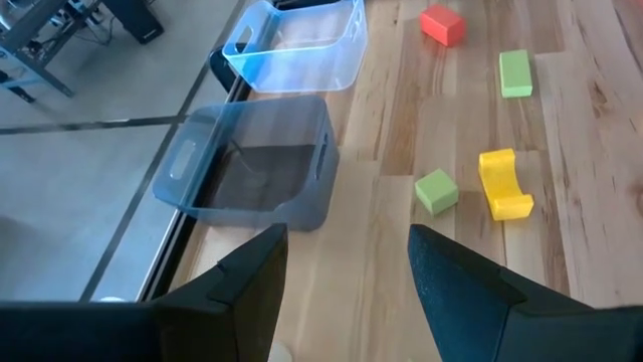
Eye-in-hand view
For a narrow frame that holds only half the photo, right or left, which half should go in so the yellow arch is excluded?
left
Of right or left, which half of the picture lacks the green block near 516,83?
left
Is it false that the green block near 516,83 sits right of the photo's centre?
no
Moving sideways at a steady speed, the yellow arch would exit the picture slowest by heading which way, right or left?
left
If your eyes travel up the frame, which of the green block near 516,83 or the yellow arch is the final one they meet?
the green block
